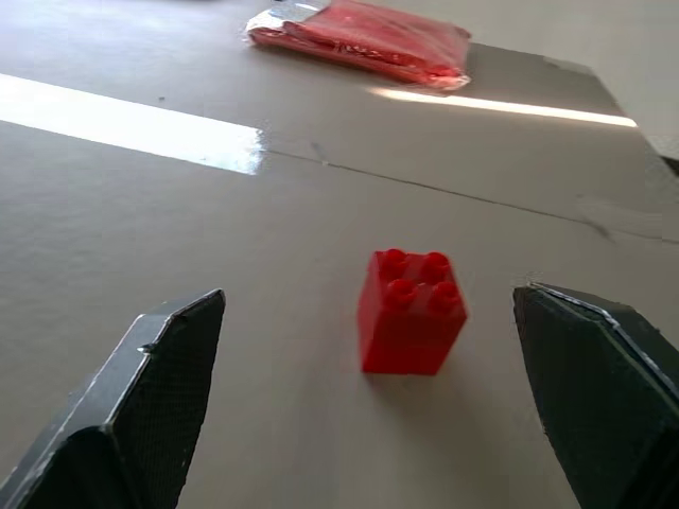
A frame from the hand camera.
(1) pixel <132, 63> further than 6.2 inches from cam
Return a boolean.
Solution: True
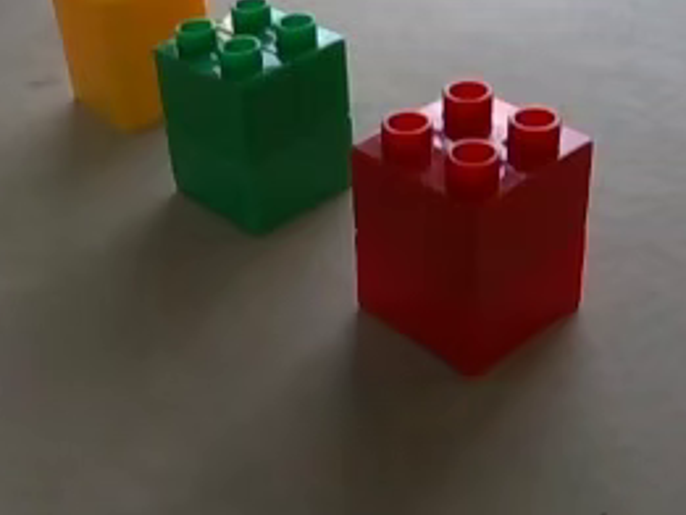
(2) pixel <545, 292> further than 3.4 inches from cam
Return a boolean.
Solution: True
